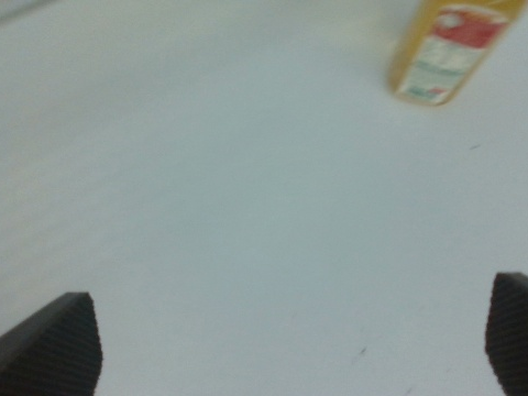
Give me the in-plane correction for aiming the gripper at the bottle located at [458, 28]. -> right 0.123 m, up 0.053 m
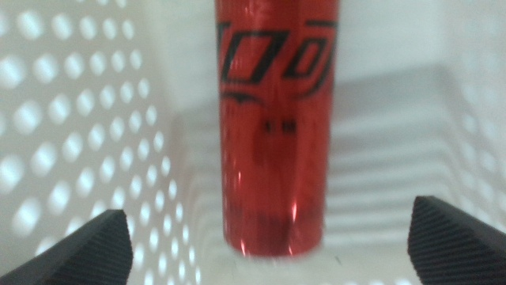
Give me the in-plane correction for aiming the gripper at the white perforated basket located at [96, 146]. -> left 0.077 m, up 0.008 m
